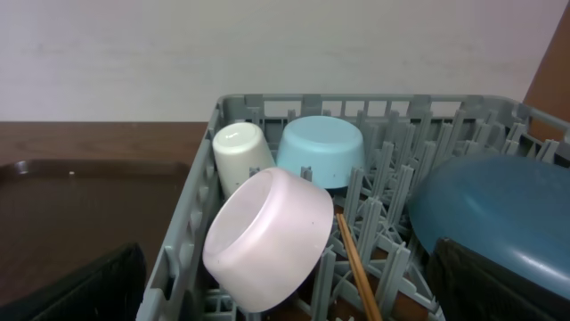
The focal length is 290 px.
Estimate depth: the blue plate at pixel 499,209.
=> 214 millimeters
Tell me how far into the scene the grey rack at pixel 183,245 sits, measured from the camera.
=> 210 millimeters
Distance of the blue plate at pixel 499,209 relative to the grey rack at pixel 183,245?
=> 235 millimeters
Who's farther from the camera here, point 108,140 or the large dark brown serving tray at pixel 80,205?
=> point 108,140
